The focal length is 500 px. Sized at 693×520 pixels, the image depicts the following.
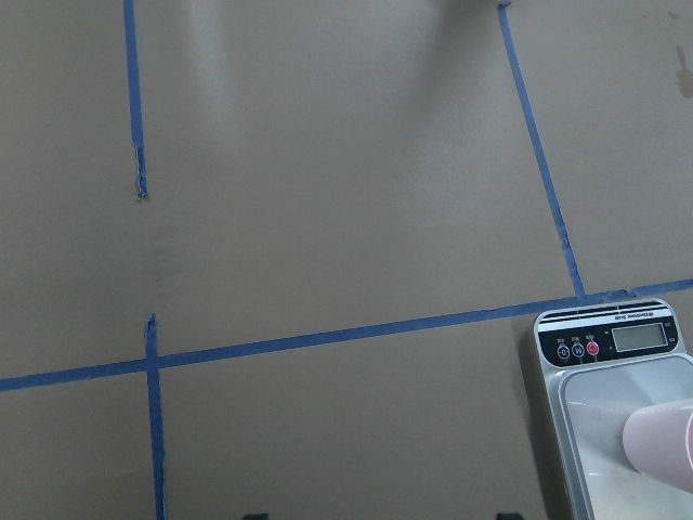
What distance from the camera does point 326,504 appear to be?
412mm

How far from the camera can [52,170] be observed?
44.9 cm

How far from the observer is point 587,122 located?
0.55 m

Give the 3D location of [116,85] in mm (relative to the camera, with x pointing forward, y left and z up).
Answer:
(479, 220, 170)

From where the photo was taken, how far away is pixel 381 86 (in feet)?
1.71

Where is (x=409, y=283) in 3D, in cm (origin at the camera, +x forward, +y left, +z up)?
(47.1, -5.9, -1.9)

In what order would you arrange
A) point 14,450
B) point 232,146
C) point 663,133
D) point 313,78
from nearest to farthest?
point 14,450
point 232,146
point 313,78
point 663,133

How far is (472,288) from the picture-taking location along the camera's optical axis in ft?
1.57

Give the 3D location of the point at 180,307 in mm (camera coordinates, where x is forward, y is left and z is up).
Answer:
(435, 144, -38)

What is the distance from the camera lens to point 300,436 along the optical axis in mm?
422

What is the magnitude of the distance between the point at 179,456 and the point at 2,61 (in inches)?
15.66

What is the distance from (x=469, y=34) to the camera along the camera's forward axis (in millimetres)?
555

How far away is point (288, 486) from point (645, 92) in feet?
1.85

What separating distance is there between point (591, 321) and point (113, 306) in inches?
16.83

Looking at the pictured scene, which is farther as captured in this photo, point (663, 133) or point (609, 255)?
point (663, 133)

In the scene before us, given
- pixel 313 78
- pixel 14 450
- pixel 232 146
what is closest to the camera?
pixel 14 450

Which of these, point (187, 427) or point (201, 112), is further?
point (201, 112)

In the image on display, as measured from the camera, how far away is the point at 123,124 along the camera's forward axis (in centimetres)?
47.0

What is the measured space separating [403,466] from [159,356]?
22.5cm

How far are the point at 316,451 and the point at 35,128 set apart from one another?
1.256ft

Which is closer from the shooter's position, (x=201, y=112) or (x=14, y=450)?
(x=14, y=450)

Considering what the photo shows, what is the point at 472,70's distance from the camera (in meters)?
0.54

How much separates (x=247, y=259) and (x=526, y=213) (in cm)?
28.0
